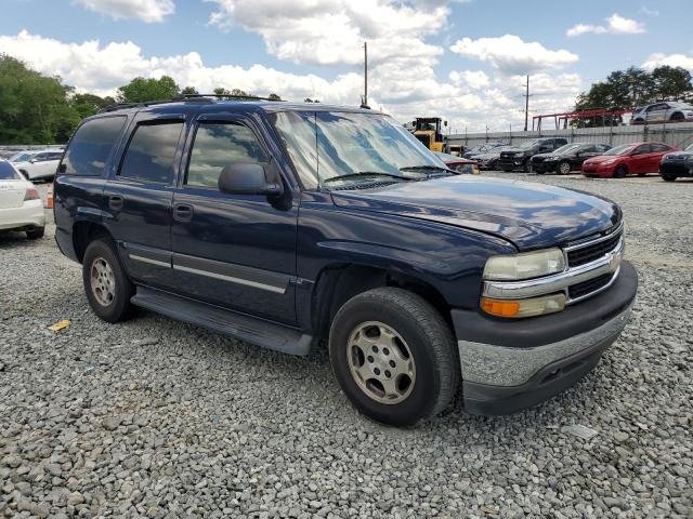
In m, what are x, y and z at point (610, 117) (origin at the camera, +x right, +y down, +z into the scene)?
(20.57, -11.11, 42.31)

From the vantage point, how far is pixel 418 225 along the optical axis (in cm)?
281

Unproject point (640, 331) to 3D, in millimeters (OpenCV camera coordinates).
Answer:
(2387, 585, 4402)

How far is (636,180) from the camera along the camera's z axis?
20.8 metres

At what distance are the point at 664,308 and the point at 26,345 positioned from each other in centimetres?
555

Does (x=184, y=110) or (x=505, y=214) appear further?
(x=184, y=110)

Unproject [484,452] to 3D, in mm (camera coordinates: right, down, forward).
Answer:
(735, 1030, 2889)

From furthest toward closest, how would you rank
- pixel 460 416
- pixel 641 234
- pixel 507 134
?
pixel 507 134
pixel 641 234
pixel 460 416

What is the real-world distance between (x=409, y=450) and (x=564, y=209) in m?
1.58

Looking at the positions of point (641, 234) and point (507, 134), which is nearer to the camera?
point (641, 234)

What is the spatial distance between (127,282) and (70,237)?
976 mm

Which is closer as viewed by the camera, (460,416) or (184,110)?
(460,416)

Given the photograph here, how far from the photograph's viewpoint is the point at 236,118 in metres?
3.73

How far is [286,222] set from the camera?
3328mm

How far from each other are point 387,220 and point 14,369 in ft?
9.92

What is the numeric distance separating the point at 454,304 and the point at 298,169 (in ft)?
4.44

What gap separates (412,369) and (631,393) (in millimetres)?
1577

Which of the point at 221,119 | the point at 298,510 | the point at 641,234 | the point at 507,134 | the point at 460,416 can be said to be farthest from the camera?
the point at 507,134

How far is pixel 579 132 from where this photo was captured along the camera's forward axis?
40406mm

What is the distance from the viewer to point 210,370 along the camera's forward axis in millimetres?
3928

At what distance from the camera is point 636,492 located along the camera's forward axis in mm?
2525

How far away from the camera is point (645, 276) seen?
6055 millimetres

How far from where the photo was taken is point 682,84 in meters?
69.4
